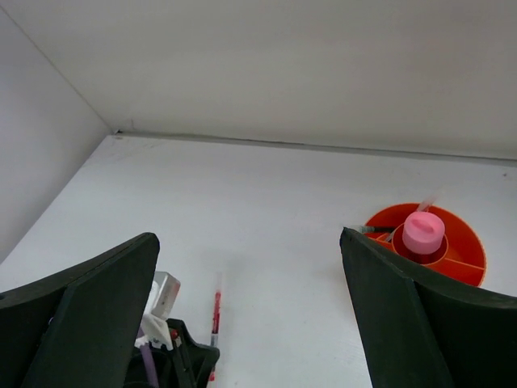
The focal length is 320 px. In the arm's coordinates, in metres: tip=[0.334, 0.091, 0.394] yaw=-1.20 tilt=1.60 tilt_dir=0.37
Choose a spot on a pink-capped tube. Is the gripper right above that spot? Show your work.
Pink-capped tube: at (424, 232)
Where the gripper would land: below the image
Error right in the image ≈ 0.136 m
Error up in the image ≈ 0.119 m
Image right, in the arm's axes = (cos(yaw), sin(yaw)) = (cos(-1.20), sin(-1.20)) = (0.362, -0.932)
Image up, in the arm's axes = (-sin(yaw), cos(yaw)) = (0.932, 0.362)
Move = error right × image right + error up × image up = 0.136 × (0.362, -0.932) + 0.119 × (0.932, 0.362) = (0.160, -0.084) m
Target = tip + move = (0.334, 0.091) + (0.160, -0.084) = (0.494, 0.007) m
Distance to move = √(0.160² + (-0.084)²) = 0.181 m
Lined up (within 0.02 m)? 0.181 ≥ 0.02, so no
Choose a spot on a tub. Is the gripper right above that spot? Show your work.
Tub: at (464, 242)
Where the gripper would land: below the image
Error right in the image ≈ 0.200 m
Error up in the image ≈ 0.141 m
Image right, in the arm's axes = (cos(yaw), sin(yaw)) = (cos(-1.20), sin(-1.20)) = (0.362, -0.932)
Image up, in the arm's axes = (-sin(yaw), cos(yaw)) = (0.932, 0.362)
Move = error right × image right + error up × image up = 0.200 × (0.362, -0.932) + 0.141 × (0.932, 0.362) = (0.204, -0.135) m
Target = tip + move = (0.334, 0.091) + (0.204, -0.135) = (0.538, -0.044) m
Distance to move = √(0.204² + (-0.135)²) = 0.245 m
Lined up (within 0.02 m)? 0.245 ≥ 0.02, so no
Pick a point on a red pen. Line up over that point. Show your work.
Red pen: at (215, 312)
Where the gripper would land: below the image
Error right in the image ≈ -0.170 m
Error up in the image ≈ 0.120 m
Image right, in the arm's axes = (cos(yaw), sin(yaw)) = (cos(-1.20), sin(-1.20)) = (0.362, -0.932)
Image up, in the arm's axes = (-sin(yaw), cos(yaw)) = (0.932, 0.362)
Move = error right × image right + error up × image up = -0.170 × (0.362, -0.932) + 0.120 × (0.932, 0.362) = (0.050, 0.202) m
Target = tip + move = (0.334, 0.091) + (0.050, 0.202) = (0.384, 0.293) m
Distance to move = √(0.050² + 0.202²) = 0.208 m
Lined up before the move (within 0.02 m)? 0.208 ≥ 0.02, so no
